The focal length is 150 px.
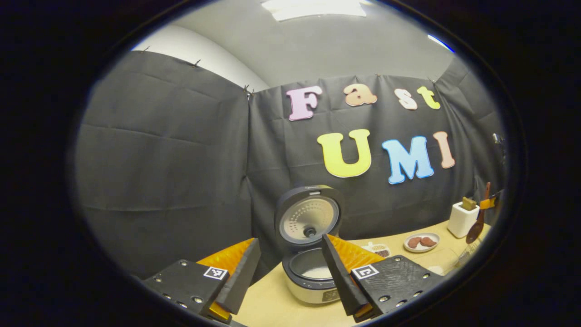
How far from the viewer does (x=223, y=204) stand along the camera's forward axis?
81.1 centimetres

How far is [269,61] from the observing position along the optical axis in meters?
2.086

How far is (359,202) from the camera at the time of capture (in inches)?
31.35

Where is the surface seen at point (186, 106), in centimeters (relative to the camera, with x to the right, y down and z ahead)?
(-65.6, -41.1, 67.9)

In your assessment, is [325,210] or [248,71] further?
[248,71]

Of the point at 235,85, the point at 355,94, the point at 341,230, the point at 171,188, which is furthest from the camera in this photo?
the point at 235,85

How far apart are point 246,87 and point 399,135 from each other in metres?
1.504

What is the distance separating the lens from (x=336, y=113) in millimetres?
983

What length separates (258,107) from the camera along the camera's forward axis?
122.6 cm

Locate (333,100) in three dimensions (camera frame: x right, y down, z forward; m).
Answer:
(0.348, -0.581, 1.022)

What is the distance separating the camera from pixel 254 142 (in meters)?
1.126

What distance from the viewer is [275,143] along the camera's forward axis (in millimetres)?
1069

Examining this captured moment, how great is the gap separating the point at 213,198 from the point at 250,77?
2.568 meters

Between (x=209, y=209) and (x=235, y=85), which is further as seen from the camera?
(x=235, y=85)

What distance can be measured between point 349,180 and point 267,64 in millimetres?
2812

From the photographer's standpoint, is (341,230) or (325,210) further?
(341,230)

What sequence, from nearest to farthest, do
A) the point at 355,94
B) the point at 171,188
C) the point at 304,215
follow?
the point at 304,215 → the point at 171,188 → the point at 355,94

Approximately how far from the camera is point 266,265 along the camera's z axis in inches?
36.61

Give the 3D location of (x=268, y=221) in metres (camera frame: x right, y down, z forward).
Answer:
(-0.156, 0.467, 0.953)

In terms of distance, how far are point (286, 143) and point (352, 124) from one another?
1.650ft

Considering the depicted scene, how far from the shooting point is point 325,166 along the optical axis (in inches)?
35.38

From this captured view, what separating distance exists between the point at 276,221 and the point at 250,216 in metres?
0.659

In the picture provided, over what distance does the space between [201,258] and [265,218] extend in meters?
0.558
